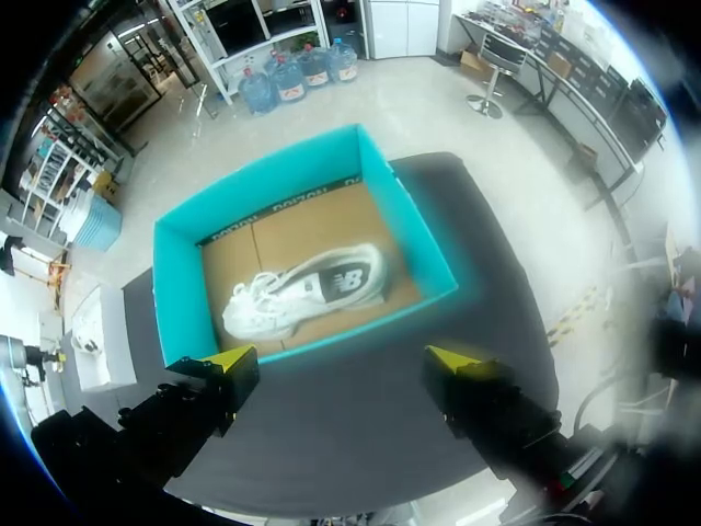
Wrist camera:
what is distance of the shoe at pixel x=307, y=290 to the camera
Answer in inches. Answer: Roughly 12 in from the viewpoint.
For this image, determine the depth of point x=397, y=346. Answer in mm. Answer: 364 mm or so.
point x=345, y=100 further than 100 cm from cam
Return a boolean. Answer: True
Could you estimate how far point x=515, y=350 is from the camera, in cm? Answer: Close to 33 cm.
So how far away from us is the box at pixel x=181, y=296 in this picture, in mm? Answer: 335 mm, roughly.
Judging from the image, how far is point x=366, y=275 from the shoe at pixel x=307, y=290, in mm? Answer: It comes to 95 mm.
